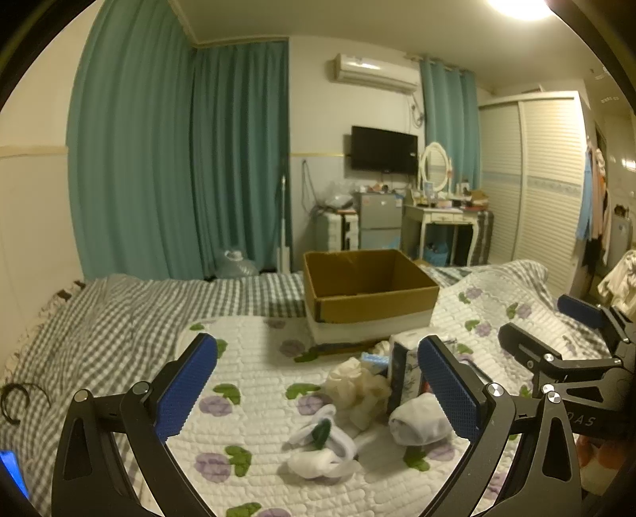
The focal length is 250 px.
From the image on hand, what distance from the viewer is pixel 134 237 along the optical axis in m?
1.02

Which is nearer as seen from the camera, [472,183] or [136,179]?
[136,179]

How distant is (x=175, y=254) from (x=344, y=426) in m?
1.70

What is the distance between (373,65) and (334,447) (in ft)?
8.50

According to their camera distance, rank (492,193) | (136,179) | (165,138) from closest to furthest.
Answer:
1. (136,179)
2. (165,138)
3. (492,193)

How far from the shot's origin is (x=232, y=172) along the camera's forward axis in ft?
6.61

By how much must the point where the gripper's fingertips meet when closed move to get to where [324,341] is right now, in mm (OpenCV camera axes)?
(14, 80, 242)

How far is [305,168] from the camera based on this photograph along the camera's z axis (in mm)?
2093

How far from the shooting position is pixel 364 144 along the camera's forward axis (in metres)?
2.02

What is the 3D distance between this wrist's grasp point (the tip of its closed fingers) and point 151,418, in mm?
94

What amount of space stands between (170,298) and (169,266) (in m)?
1.13

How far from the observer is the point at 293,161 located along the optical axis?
6.763ft

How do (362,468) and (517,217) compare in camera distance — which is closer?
(362,468)

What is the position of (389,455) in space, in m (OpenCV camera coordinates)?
(0.085, 0.215, 0.211)

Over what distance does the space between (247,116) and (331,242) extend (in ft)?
4.52

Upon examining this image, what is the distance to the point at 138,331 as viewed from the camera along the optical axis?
384 millimetres

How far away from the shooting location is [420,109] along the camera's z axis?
203.4 cm

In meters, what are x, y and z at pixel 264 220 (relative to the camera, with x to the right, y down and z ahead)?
(-0.482, -0.437, 2.242)

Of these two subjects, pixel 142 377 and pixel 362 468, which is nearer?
pixel 362 468

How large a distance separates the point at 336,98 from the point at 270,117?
0.65 metres

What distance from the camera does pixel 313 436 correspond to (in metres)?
0.24

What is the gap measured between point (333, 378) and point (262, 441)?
129 millimetres

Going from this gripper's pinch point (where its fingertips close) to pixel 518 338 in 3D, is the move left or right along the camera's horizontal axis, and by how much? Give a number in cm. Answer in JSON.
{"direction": "right", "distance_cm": 12.6}

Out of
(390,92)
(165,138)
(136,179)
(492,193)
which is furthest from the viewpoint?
(492,193)

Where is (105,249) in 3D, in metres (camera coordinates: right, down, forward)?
(-0.912, -0.078, 0.771)

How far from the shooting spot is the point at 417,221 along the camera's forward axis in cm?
212.5

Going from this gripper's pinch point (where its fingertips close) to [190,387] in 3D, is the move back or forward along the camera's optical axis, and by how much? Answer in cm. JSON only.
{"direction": "back", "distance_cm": 5.1}
